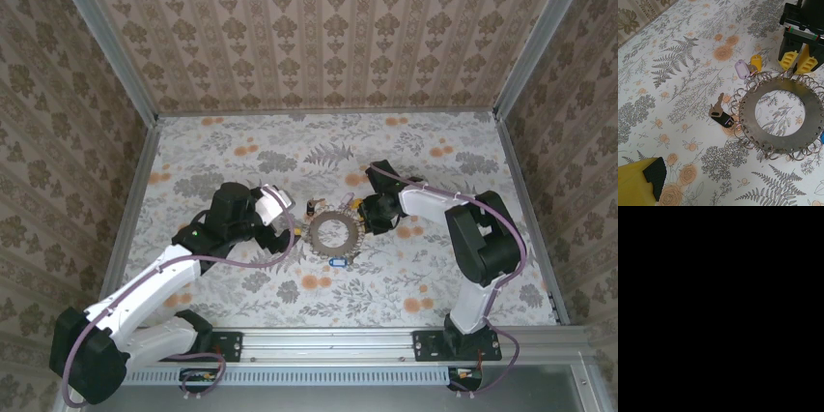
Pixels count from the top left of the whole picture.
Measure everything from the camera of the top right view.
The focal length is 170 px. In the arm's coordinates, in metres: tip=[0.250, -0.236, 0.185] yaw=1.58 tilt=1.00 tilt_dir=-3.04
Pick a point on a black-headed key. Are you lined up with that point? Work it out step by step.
Black-headed key: at (720, 112)
Spot straight below the gripper: (763, 187)
Gap right in the picture ≈ -0.067 m
Gap up in the picture ≈ 0.122 m
Picture right, in the arm's axes = (cos(yaw), sin(yaw)) = (cos(1.58), sin(1.58)) = (-0.009, 1.000)
Picture up, in the arm's axes = (-sin(yaw), cos(yaw)) = (-1.000, -0.009)
Move = gap right * picture right + gap up * picture up = -0.067 * (-0.009, 1.000) + 0.122 * (-1.000, -0.009) = (-0.121, -0.068) m
Goal = tip + move = (0.250, -0.236) + (-0.121, -0.068) = (0.129, -0.304) m
Length of the move = sqrt((-0.121)^2 + (-0.068)^2) = 0.139 m
Lined up (within 0.02 m)? 0.139 >= 0.02, so no
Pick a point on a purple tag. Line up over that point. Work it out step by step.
Purple tag: at (741, 69)
Spot straight below the gripper: (763, 187)
Gap right in the picture ≈ -0.027 m
Gap up in the picture ≈ 0.215 m
Picture right, in the arm's axes = (cos(yaw), sin(yaw)) = (cos(1.58), sin(1.58)) = (-0.009, 1.000)
Picture up, in the arm's axes = (-sin(yaw), cos(yaw)) = (-1.000, -0.009)
Move = gap right * picture right + gap up * picture up = -0.027 * (-0.009, 1.000) + 0.215 * (-1.000, -0.009) = (-0.215, -0.029) m
Goal = tip + move = (0.250, -0.236) + (-0.215, -0.029) = (0.035, -0.265) m
Length of the move = sqrt((-0.215)^2 + (-0.029)^2) = 0.217 m
Lined up before the move (within 0.02 m)? 0.217 >= 0.02, so no
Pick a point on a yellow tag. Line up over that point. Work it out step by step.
Yellow tag: at (756, 63)
Spot straight below the gripper: (763, 187)
Gap right in the picture ≈ 0.005 m (measured parallel to the ground, though from here the point appears left of the landing spot)
Gap up in the picture ≈ 0.225 m
Picture right, in the arm's axes = (cos(yaw), sin(yaw)) = (cos(1.58), sin(1.58)) = (-0.009, 1.000)
Picture up, in the arm's axes = (-sin(yaw), cos(yaw)) = (-1.000, -0.009)
Move = gap right * picture right + gap up * picture up = 0.005 * (-0.009, 1.000) + 0.225 * (-1.000, -0.009) = (-0.225, 0.003) m
Goal = tip + move = (0.250, -0.236) + (-0.225, 0.003) = (0.025, -0.233) m
Length of the move = sqrt((-0.225)^2 + 0.003^2) = 0.225 m
Lined up before the move (within 0.02 m)? 0.225 >= 0.02, so no
